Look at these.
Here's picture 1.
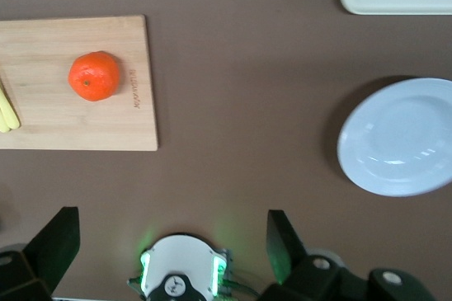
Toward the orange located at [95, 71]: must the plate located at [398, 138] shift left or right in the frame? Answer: Left.
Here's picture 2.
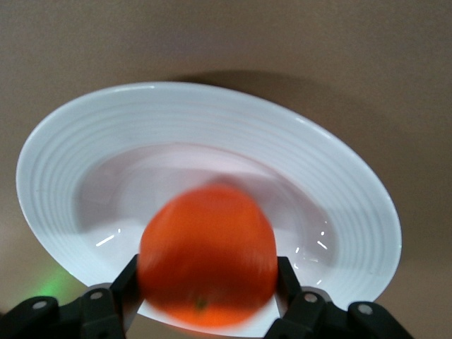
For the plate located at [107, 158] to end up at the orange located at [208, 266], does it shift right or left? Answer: Right.
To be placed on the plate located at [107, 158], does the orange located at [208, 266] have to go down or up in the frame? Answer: Up.
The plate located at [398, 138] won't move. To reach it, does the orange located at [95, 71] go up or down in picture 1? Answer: Down.
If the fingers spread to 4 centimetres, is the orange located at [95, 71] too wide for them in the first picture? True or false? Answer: True.
